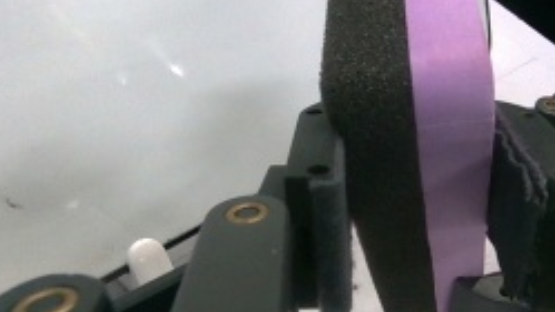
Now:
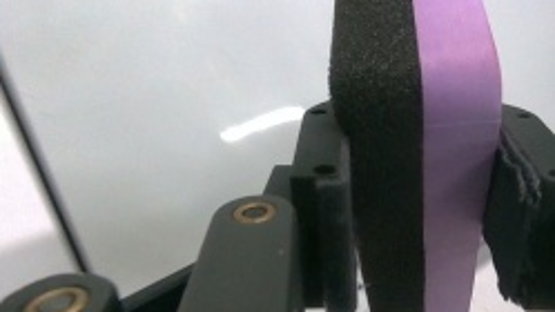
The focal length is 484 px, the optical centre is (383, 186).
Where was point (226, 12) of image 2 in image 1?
out of view
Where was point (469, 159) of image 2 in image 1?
moved
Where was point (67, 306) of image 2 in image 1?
on the gripper
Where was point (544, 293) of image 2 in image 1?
on the gripper
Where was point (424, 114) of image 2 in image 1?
moved
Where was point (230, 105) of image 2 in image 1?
out of view
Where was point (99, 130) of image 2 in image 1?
out of view
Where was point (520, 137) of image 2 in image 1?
on the gripper
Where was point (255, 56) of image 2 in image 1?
out of view
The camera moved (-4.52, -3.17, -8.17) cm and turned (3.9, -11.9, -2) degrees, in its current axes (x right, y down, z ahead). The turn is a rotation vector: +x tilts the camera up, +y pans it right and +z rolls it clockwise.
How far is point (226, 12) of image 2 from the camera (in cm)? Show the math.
Same point in image 1: out of view, so can't triangulate
Depth ~ 20.0 cm
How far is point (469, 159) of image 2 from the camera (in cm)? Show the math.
Same point in image 1: it moved, so can't triangulate
Depth ~ 10.0 cm
